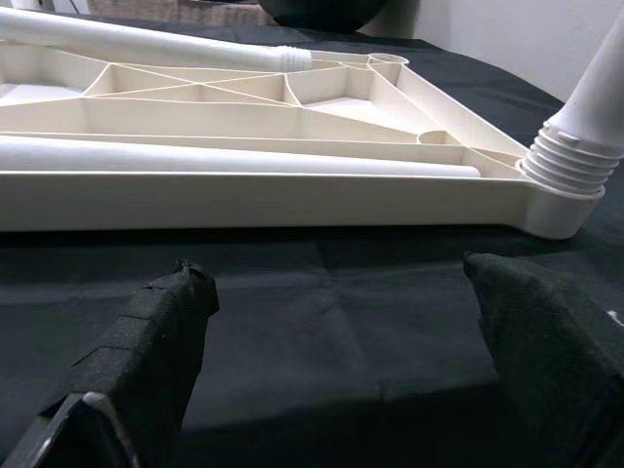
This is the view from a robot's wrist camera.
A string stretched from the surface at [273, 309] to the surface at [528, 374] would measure 115 mm.
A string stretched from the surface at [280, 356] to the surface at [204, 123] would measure 196 mm.
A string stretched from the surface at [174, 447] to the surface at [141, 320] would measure 27 mm.
